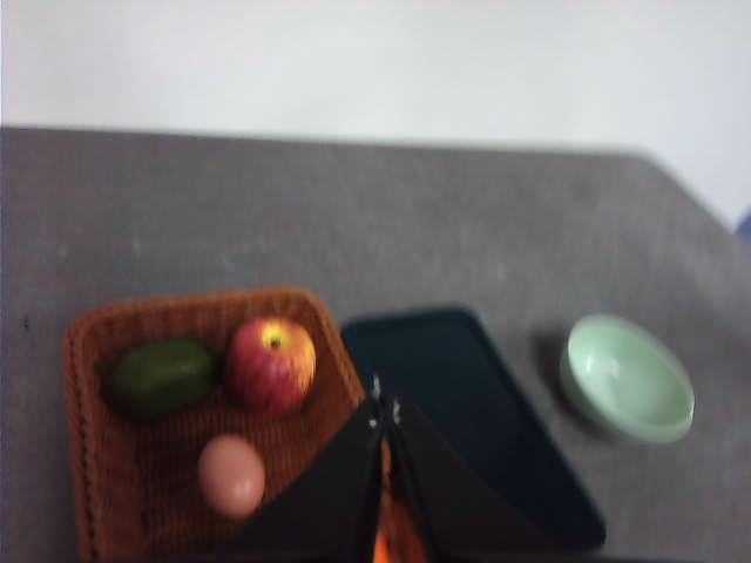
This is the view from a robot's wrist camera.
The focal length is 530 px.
Before I do anything, I need to know how wide the dark green fruit is. Answer in inches.
2.1in
Give your best guess for how wide the egg @ (230, 466) is. Answer in inches.
1.7in
What does the red-yellow apple measure across? Answer in inches.
2.6in
For my depth test, please say which of the bowl @ (622, 378) and the basket is the farther object.
the bowl
